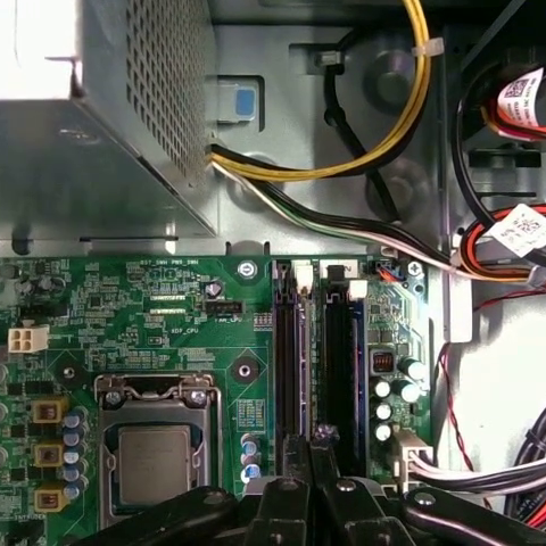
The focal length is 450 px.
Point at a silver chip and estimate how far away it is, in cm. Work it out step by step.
Position in the image: (156, 454)
Opposite edges: (119, 466), (190, 463)
Span in the image = √((190 − 119)² + (466 − 463)²) = 71 px
Physical span ≈ 3.0 cm
Depth = focal length × physical span / span in the image = 450 × 3.0 / 71 = 19.0 cm
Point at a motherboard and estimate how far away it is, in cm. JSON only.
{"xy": [92, 389], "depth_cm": 19.1}
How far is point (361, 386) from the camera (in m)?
0.17
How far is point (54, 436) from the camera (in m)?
0.19
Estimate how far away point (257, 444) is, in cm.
19.3
